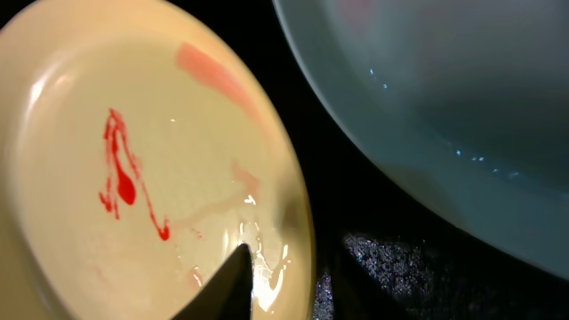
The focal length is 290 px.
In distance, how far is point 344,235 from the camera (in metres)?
0.11

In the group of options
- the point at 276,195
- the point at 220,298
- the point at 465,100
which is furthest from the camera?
the point at 276,195

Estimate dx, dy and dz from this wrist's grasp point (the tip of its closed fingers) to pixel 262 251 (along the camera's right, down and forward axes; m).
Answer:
(-0.007, 0.000, 0.015)

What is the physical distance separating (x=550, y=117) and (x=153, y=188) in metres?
0.14

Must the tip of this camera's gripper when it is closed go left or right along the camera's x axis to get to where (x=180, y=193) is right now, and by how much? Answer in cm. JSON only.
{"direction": "left", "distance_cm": 4.1}

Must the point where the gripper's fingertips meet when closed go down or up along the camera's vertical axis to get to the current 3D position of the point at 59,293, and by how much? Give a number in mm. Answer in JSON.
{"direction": "down", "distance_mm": 38}

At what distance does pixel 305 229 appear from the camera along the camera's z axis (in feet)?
0.34

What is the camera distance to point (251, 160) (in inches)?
4.15

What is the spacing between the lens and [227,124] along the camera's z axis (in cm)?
10.6

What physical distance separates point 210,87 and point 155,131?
1.26 inches

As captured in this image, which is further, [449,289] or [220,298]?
[449,289]

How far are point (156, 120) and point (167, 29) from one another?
0.115ft

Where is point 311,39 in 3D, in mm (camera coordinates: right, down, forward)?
(9, -36, 87)

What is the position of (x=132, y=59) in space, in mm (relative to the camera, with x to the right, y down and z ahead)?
(-60, -40, 116)

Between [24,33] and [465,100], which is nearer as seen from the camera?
[465,100]

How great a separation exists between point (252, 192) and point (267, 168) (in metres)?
0.01

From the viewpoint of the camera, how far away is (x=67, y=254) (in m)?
0.15

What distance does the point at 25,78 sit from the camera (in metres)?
0.13

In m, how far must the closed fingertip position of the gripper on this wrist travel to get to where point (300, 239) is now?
0.01

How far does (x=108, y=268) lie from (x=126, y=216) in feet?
0.11

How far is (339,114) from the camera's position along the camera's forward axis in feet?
0.27

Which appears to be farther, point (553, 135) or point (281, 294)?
point (281, 294)

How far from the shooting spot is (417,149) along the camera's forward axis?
0.281ft

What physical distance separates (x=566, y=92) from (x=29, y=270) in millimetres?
238

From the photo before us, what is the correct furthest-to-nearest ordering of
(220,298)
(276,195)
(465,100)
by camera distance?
(276,195) > (465,100) > (220,298)

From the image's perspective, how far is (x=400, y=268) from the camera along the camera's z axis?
0.10 metres

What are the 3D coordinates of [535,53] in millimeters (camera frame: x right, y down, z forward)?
(66, -27, 74)
